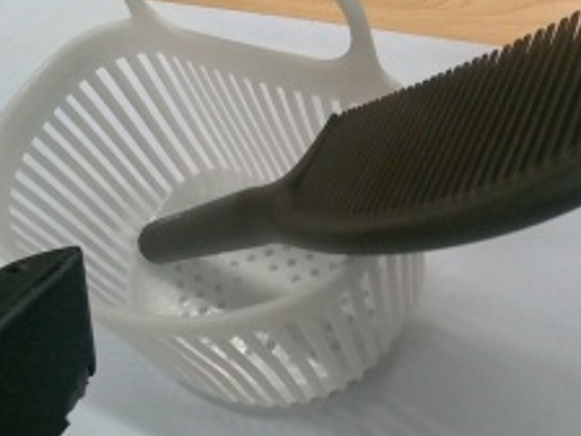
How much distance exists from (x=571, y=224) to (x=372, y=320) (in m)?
0.10

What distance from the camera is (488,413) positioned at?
18.8 cm

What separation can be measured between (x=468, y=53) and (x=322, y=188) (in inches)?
6.87

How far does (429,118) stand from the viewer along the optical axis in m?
0.13

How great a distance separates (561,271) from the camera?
0.21 m

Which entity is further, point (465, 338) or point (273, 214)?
point (465, 338)

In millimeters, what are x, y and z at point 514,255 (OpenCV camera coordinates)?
(88, 15, 217)

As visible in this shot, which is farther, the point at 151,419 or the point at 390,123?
the point at 151,419

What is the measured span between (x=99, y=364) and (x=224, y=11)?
223 millimetres

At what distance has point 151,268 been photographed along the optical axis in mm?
252

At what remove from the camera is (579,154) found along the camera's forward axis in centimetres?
8.2

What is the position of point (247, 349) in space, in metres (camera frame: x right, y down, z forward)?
(-0.012, 0.036, 0.155)

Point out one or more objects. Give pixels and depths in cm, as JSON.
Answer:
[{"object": "white slotted basket", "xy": [71, 151], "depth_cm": 21.5}]

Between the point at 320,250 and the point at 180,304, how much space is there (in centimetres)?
12.4

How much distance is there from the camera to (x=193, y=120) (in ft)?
0.78

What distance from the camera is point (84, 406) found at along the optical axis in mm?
229

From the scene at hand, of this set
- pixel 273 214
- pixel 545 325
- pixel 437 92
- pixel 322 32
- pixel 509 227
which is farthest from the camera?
pixel 322 32

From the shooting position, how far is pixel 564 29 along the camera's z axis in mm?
108
